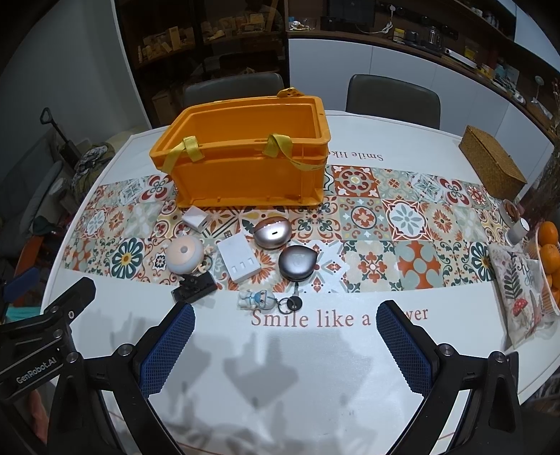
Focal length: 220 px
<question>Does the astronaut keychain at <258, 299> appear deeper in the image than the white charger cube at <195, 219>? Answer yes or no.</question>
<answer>no</answer>
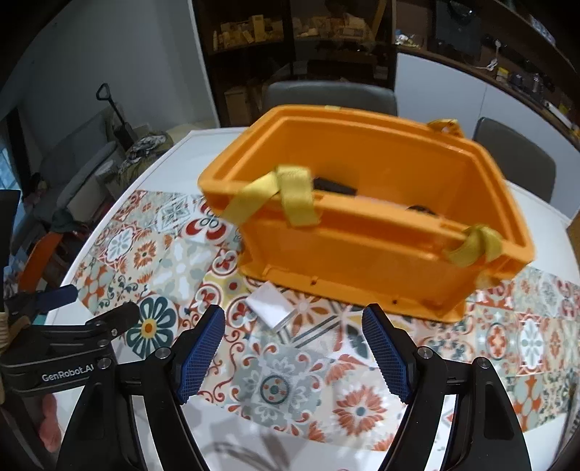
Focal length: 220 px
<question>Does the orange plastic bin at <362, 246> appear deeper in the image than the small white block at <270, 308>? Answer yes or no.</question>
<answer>no</answer>
